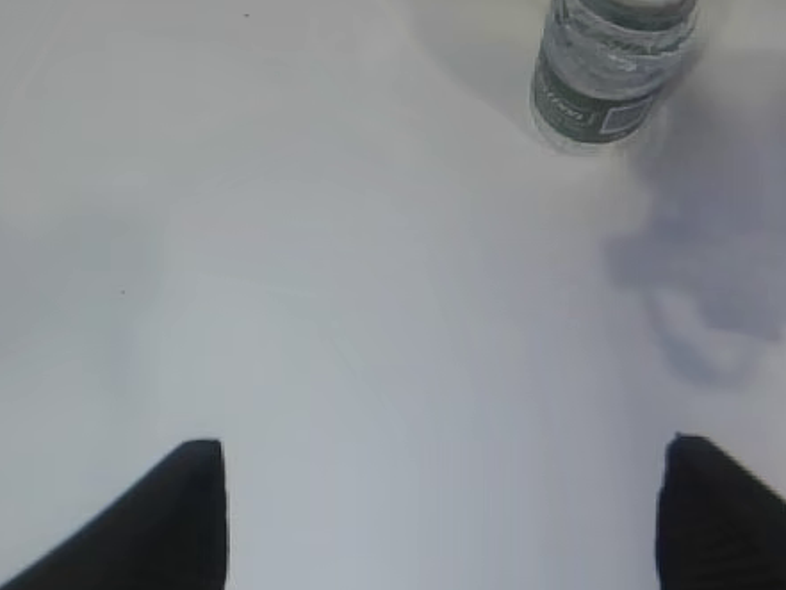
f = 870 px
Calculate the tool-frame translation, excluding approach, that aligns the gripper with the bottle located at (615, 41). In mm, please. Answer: Right by 69 millimeters, then up by 34 millimeters
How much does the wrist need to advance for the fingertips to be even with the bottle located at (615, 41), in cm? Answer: Approx. 24.9 centimeters
